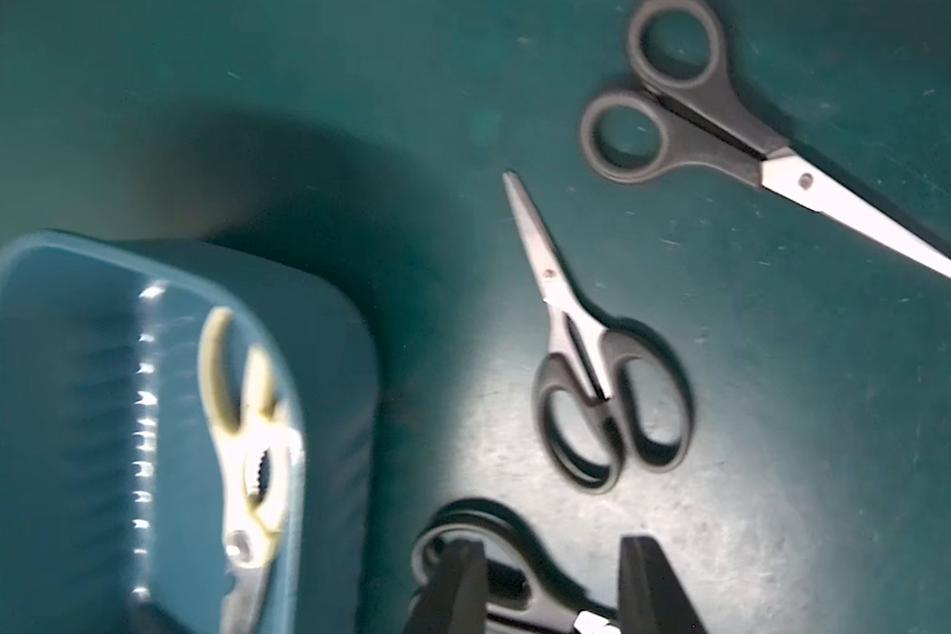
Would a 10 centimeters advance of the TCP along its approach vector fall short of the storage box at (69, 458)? yes
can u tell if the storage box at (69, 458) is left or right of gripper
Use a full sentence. The lateral correction needed for the storage box at (69, 458) is to the left.
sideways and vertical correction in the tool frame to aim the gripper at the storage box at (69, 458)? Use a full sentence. To line the gripper up with the storage box at (69, 458) in its own frame, it should move 21.4 centimeters left and 12.2 centimeters down.
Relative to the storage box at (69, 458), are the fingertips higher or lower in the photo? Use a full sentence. The fingertips are lower in the photo.
